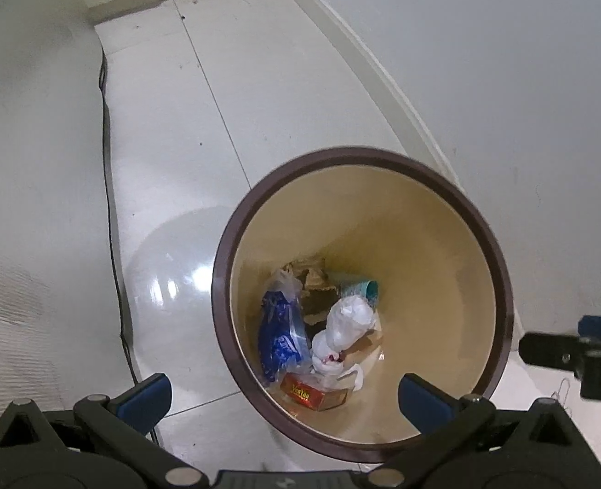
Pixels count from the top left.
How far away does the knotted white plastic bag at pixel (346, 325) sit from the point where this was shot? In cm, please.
38.4 centimetres or so.
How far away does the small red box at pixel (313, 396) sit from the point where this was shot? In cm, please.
35.9 centimetres or so.
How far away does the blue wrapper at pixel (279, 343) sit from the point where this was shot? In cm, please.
40.9 centimetres or so.
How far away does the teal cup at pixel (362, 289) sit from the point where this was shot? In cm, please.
44.0 centimetres or so.
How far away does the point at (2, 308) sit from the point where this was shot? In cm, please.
17.3 centimetres or so.
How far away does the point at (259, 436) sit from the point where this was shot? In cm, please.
41.8 centimetres or so.
